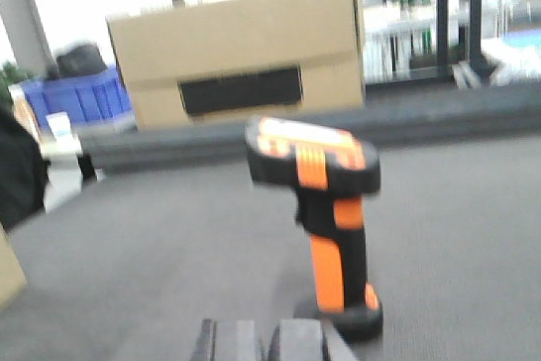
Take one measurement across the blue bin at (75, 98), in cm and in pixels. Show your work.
True span ≈ 16.9 cm
Endpoints: (72, 78), (80, 124)
Span in the image = √((80 - 72)² + (124 - 78)²) = 47 px
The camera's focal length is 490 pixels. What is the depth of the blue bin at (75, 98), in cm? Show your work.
Distance from the camera = focal length × true span / span in the image = 490 × 16.9 / 47 = 176.2 cm
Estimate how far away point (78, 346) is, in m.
0.471
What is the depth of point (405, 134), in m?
0.917
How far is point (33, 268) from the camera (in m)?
0.668
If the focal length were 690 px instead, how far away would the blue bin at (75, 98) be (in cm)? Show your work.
Distance from the camera = focal length × true span / span in the image = 690 × 16.9 / 47 = 248.1 cm
